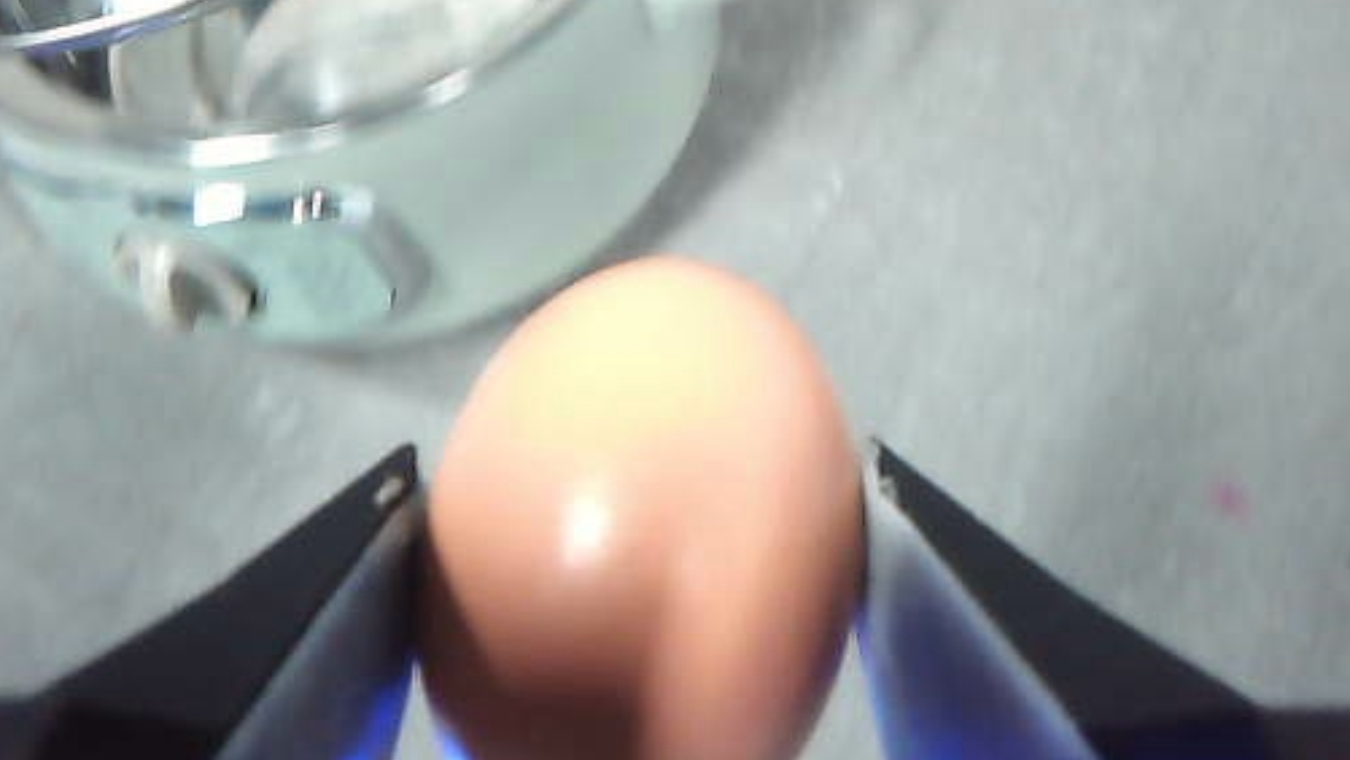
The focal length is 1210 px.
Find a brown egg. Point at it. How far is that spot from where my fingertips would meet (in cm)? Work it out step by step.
Where the fingertips would meet: pixel (637, 476), depth: about 13.4 cm
Brown egg: pixel (645, 516), depth: about 9.9 cm
Ahead = object depth - fingertip depth = 9.9 - 13.4 = -3.5 cm
Right of the fingertips: about 0.1 cm
Down from the fingertips: about -0.3 cm
Distance = sqrt(ahead^2 + right^2 + down^2) = sqrt((-3.5)^2 + 0.1^2 + (-0.3)^2) = 3.5 cm
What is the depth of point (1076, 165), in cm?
43.2
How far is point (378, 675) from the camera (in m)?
0.11
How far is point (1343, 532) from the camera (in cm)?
36.4
